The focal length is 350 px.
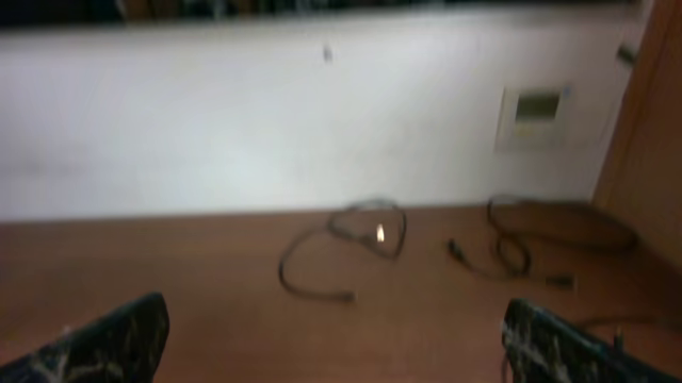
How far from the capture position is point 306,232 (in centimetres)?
70.1

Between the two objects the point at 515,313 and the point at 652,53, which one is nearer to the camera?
the point at 515,313

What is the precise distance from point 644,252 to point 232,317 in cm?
71.3

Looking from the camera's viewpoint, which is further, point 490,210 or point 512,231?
point 490,210

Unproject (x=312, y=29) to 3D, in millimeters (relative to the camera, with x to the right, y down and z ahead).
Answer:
(-45, -291, 622)

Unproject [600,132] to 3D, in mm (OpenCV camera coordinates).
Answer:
(550, -121, 717)

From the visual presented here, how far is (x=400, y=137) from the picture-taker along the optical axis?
0.72 metres

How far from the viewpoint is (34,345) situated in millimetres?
489

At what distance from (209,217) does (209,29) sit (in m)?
0.38

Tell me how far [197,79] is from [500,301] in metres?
0.66

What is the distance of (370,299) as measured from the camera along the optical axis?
0.54 metres

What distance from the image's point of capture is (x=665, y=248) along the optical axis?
0.60 m

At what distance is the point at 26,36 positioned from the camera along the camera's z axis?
0.63 metres

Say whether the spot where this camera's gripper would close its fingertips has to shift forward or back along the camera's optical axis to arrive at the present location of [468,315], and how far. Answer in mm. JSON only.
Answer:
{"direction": "forward", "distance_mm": 413}

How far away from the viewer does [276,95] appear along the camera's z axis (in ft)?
2.23

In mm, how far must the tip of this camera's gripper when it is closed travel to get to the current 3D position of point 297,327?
441

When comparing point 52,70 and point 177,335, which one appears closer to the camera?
point 177,335

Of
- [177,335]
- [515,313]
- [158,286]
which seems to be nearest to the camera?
[515,313]

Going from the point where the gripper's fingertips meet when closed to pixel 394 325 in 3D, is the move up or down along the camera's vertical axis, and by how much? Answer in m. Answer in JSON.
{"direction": "down", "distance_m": 0.160}

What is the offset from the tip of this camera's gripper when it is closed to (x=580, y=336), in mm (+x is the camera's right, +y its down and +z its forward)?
(49, -5, -26)

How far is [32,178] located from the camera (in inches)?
30.17

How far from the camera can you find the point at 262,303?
1.776ft

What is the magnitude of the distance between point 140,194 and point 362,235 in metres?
0.52

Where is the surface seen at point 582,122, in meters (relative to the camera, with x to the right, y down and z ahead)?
(0.505, -0.139, 0.708)

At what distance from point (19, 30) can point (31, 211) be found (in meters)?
0.41

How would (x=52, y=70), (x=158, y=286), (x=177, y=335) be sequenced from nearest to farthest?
(x=177, y=335) < (x=158, y=286) < (x=52, y=70)

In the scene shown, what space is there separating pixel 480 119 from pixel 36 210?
1.02 meters
